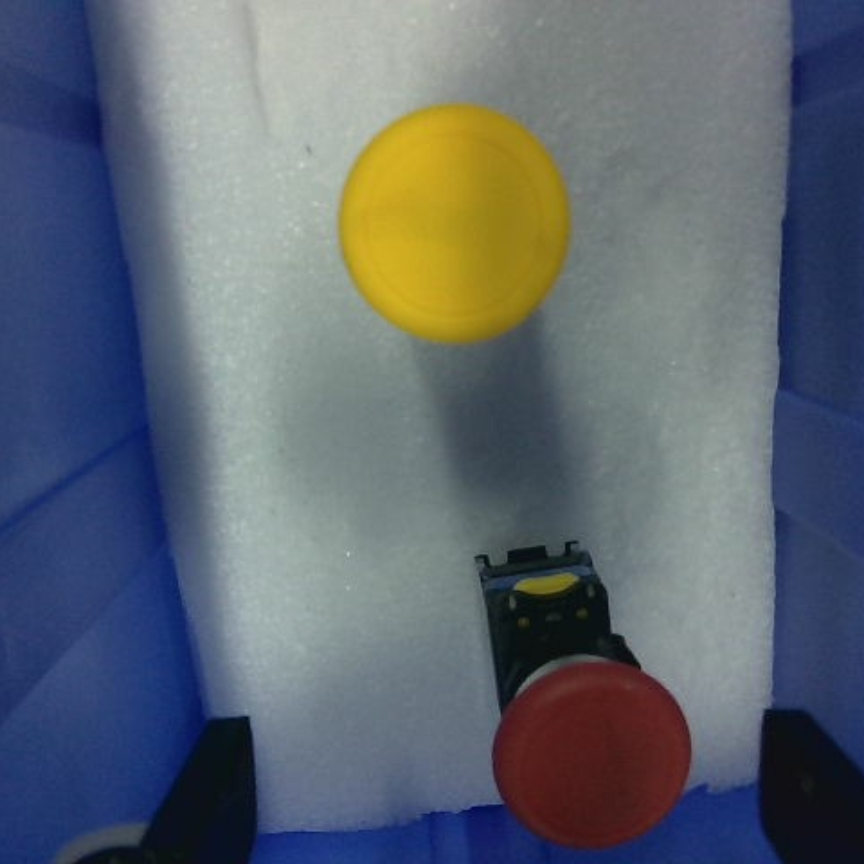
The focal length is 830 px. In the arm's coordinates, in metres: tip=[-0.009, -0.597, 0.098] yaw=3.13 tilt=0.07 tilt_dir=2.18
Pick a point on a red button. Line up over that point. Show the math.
Red button: at (593, 742)
Where the gripper would land: (499, 734)
Gap right in the image ~ 0.017 m
Gap up in the image ~ 0.000 m
Image right, in the arm's axes = (cos(yaw), sin(yaw)) = (cos(3.13), sin(3.13)) = (-1.000, 0.012)
Image up, in the arm's axes = (-sin(yaw), cos(yaw)) = (-0.012, -1.000)
Move = gap right * image right + gap up * image up = 0.017 * (-1.000, 0.012) + 0.000 * (-0.012, -1.000) = (-0.017, 0.000) m
Target = tip + move = (-0.009, -0.597) + (-0.017, 0.000) = (-0.026, -0.597) m
Length of the move = sqrt((-0.017)**2 + 0.000**2) = 0.017 m
Already lined up (within 0.02 m)? 0.017 < 0.02, so yes
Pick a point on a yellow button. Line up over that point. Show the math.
Yellow button: at (456, 211)
Where the gripper would land: (499, 734)
Gap right in the image ~ -0.007 m
Gap up in the image ~ 0.097 m
Image right, in the arm's axes = (cos(yaw), sin(yaw)) = (cos(3.13), sin(3.13)) = (-1.000, 0.012)
Image up, in the arm's axes = (-sin(yaw), cos(yaw)) = (-0.012, -1.000)
Move = gap right * image right + gap up * image up = -0.007 * (-1.000, 0.012) + 0.097 * (-0.012, -1.000) = (0.006, -0.097) m
Target = tip + move = (-0.009, -0.597) + (0.006, -0.097) = (-0.003, -0.694) m
Length of the move = sqrt(0.006**2 + (-0.097)**2) = 0.097 m
Already lined up (within 0.02 m)? 0.097 >= 0.02, so no
